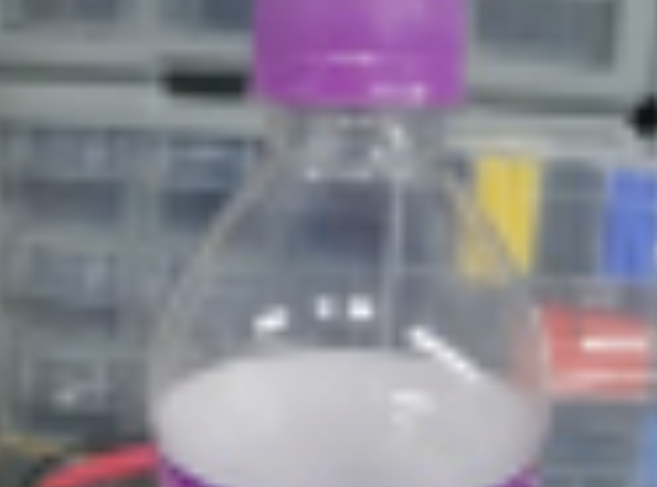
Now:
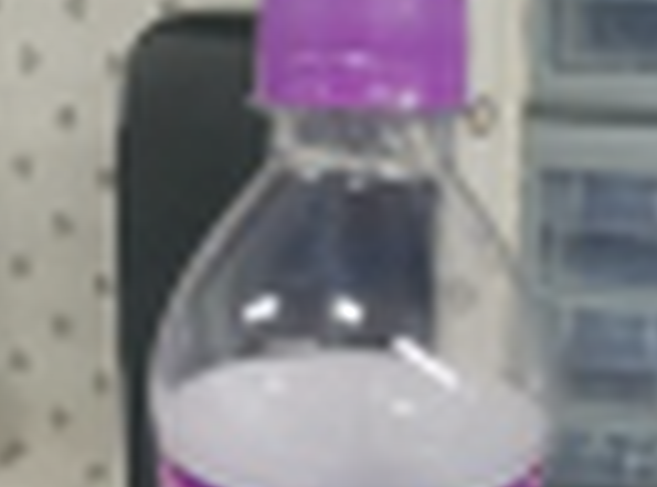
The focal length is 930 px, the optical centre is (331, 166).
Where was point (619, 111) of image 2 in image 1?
[56, 68]
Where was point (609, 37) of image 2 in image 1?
[47, 3]
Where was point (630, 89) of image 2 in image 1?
[65, 49]
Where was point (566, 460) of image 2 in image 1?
[44, 385]
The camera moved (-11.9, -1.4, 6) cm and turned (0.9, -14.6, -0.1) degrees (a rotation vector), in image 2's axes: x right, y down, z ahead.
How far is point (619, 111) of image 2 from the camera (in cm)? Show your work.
Match in image 1: (56, 68)
Lens distortion: too large to triangulate
Depth ≈ 32.3 cm
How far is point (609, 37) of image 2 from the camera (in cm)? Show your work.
Match in image 1: (47, 3)
Lens distortion: too large to triangulate
Depth ≈ 32.0 cm
